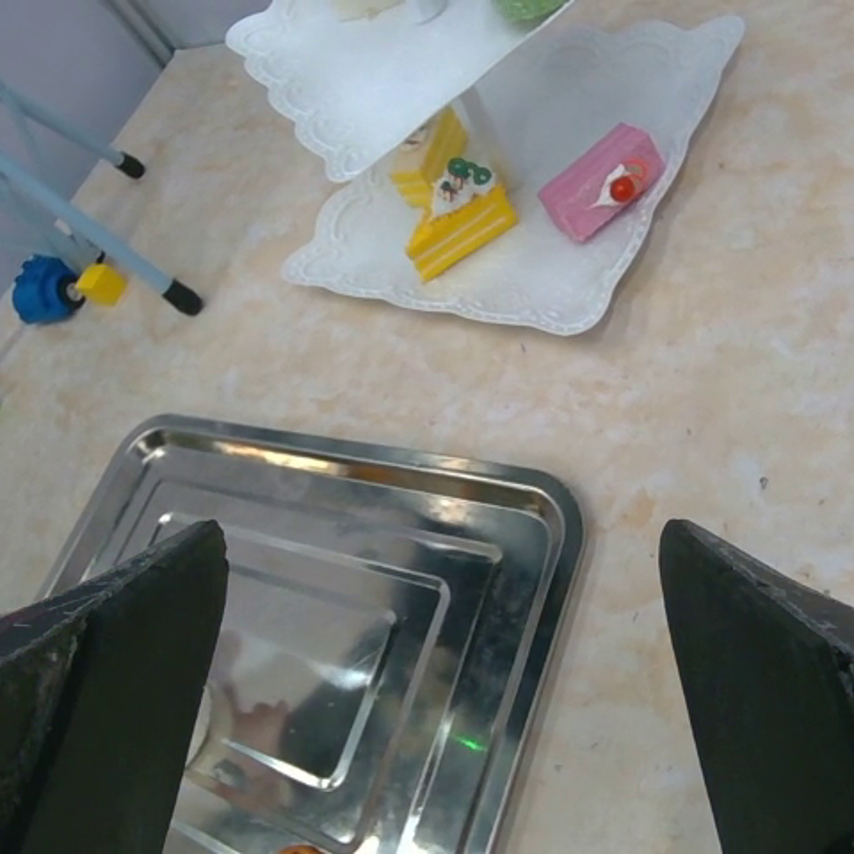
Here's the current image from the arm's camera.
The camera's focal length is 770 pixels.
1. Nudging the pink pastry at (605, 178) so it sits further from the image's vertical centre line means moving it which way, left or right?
right
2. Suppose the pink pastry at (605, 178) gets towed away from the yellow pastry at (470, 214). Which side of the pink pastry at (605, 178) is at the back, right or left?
left
